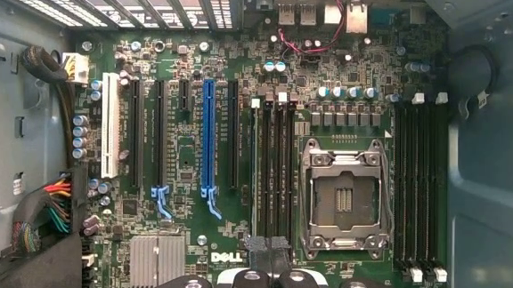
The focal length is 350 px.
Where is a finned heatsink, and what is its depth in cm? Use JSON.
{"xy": [158, 260], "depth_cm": 29.3}
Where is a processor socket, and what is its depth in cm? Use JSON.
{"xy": [345, 198], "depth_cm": 30.2}
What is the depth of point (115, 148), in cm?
29.2
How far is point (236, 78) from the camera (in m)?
0.305
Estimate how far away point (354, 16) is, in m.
0.277
